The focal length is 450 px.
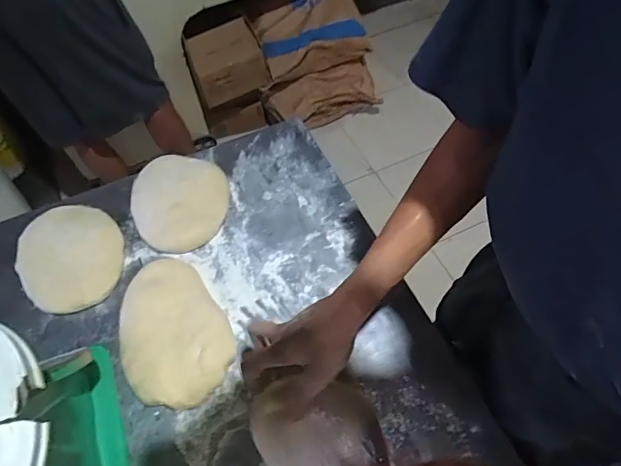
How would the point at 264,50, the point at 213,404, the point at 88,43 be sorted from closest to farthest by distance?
the point at 213,404
the point at 88,43
the point at 264,50

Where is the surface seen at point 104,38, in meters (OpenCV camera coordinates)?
(-0.472, -0.446, 1.020)

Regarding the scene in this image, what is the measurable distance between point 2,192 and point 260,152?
1.21 meters

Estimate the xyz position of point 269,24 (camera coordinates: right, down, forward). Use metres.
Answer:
(-0.150, -0.765, 1.631)

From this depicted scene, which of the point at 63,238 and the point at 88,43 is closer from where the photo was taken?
the point at 63,238

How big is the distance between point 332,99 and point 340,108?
0.06m

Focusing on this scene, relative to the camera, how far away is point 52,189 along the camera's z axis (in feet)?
5.64

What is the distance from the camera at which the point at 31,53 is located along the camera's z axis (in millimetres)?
970

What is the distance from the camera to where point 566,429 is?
1.480 ft

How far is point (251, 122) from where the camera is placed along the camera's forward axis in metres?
1.94

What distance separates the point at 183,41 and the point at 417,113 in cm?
103.9

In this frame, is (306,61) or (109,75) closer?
(109,75)

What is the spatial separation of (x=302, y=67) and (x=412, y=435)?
4.771 feet

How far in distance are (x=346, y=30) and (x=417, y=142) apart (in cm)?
57.8

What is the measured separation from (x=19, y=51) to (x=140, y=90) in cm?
29.6

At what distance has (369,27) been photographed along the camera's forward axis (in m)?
2.14

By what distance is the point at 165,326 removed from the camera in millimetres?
595

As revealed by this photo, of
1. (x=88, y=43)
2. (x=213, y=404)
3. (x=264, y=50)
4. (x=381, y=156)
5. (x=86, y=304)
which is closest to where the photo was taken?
(x=213, y=404)

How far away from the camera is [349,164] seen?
1.97 metres

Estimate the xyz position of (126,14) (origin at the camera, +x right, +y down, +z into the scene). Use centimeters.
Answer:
(-43.3, -51.6, 105.1)

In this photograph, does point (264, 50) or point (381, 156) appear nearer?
point (264, 50)

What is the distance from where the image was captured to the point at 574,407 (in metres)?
0.43

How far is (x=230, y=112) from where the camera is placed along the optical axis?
1.82 metres
